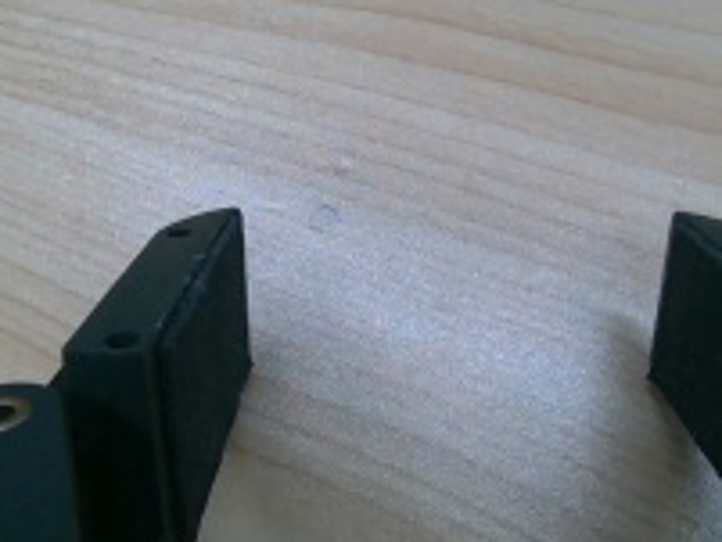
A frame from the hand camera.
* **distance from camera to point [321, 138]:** 0.130 m.
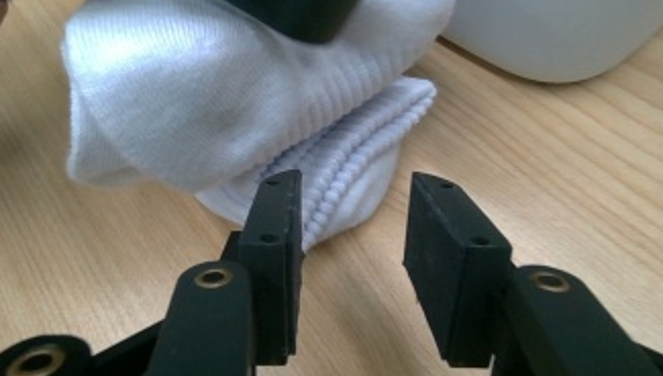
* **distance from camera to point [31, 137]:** 0.178 m.
